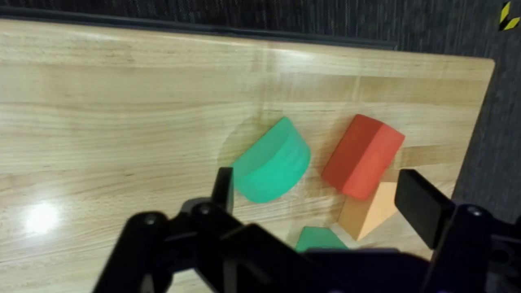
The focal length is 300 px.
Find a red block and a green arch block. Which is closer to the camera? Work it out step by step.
Red block: pixel (369, 143), depth ≈ 28.3 cm
Green arch block: pixel (270, 167), depth ≈ 24.9 cm
Compare the depths: 24.9 < 28.3
Closer: green arch block
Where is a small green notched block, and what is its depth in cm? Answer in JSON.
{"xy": [319, 237], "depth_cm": 31.9}
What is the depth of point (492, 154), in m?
2.077
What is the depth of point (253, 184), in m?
0.256
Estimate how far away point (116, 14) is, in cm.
103.4
